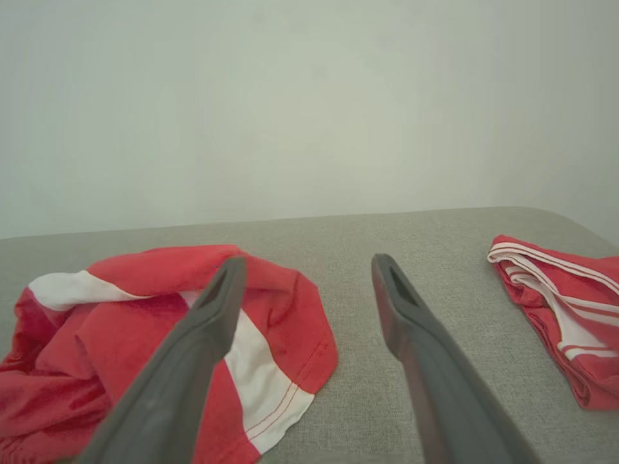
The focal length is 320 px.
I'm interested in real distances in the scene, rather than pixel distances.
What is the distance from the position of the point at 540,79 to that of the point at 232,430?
698mm

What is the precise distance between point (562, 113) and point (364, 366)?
0.630 meters

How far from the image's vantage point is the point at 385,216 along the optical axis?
1.534 ft

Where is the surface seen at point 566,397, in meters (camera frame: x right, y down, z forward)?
(0.164, 0.105, 0.184)

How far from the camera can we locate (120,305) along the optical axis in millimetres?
199

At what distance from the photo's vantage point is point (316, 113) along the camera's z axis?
1.956 feet

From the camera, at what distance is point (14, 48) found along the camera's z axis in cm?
58.0

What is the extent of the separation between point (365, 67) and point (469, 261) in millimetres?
400

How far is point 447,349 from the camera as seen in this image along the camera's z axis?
0.229 feet

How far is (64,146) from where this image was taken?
2.109ft

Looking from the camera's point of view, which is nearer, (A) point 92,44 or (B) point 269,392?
(B) point 269,392

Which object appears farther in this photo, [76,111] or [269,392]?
[76,111]

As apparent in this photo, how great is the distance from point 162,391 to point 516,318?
0.273 meters

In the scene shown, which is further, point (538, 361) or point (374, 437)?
point (538, 361)

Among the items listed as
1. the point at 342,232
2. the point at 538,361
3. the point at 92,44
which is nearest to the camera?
the point at 538,361

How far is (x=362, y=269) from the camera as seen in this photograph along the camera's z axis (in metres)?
0.327

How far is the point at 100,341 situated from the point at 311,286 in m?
0.136

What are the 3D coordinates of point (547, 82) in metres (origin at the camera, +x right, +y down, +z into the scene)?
(0.419, -0.264, 0.551)

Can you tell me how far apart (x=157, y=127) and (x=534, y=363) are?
0.673 meters

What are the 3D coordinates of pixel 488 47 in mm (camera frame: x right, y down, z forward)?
(302, -312, 539)

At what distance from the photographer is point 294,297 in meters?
0.226

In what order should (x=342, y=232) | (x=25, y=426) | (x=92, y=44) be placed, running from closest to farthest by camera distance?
(x=25, y=426), (x=342, y=232), (x=92, y=44)

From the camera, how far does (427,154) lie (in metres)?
0.611
